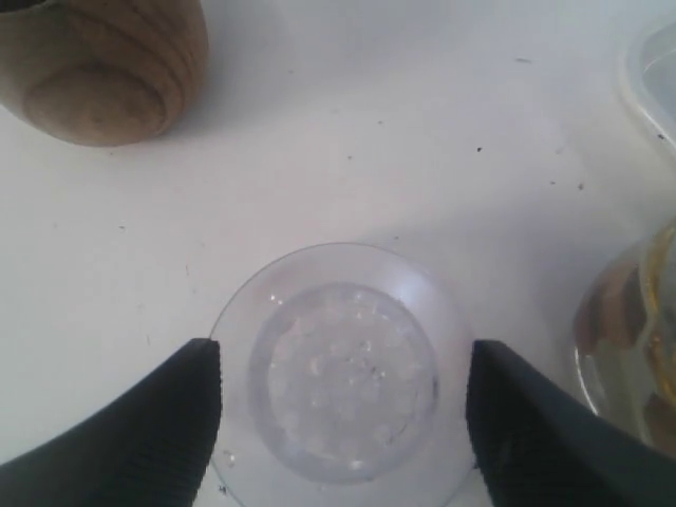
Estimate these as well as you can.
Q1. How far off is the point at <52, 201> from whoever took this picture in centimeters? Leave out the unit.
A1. 19.9

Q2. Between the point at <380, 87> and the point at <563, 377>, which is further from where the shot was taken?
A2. point at <380, 87>

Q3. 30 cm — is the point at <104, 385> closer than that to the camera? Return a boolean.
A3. True

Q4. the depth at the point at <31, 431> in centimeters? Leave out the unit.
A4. 17.3

